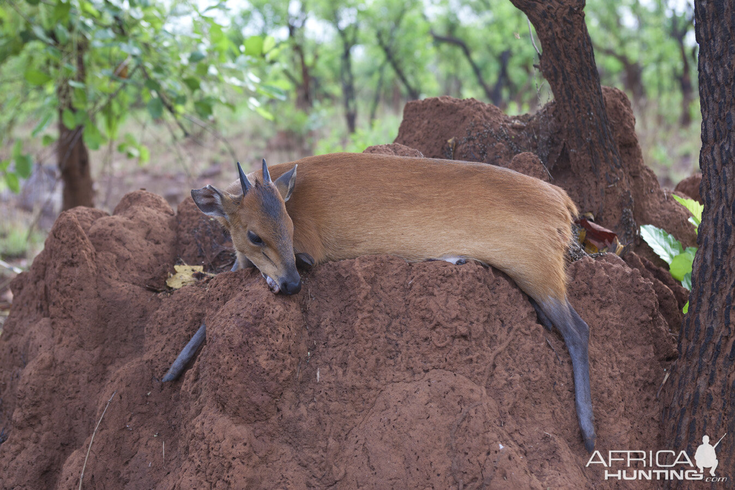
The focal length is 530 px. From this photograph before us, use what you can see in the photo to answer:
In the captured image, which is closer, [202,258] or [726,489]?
[726,489]

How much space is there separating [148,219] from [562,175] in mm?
3454

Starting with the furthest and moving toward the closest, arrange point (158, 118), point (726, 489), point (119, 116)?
point (119, 116) → point (158, 118) → point (726, 489)

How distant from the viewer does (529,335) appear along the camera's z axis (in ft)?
10.1

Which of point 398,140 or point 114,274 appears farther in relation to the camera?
point 398,140

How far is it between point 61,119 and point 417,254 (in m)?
5.33

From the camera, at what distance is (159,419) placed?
3.29 metres

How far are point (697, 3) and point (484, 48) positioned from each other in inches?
824

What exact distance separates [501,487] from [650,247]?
2.62 metres

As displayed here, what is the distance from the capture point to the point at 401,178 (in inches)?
137

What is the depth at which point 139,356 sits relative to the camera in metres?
3.62

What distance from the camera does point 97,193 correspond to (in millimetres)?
9656

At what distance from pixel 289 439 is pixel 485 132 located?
9.87 feet

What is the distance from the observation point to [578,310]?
3.22 m

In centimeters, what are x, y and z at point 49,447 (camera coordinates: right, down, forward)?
(-209, 133, 346)

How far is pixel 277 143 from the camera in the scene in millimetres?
16234

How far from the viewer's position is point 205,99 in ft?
17.4

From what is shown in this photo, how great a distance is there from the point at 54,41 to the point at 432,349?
5.82 m

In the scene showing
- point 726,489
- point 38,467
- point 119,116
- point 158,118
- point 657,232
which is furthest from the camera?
point 119,116

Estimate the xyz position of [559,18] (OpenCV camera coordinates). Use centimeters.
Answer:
(137, -161, 375)

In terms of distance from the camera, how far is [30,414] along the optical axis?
11.4ft

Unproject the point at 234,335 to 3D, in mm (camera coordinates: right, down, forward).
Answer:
(-719, 488, 2834)

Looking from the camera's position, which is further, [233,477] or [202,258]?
[202,258]
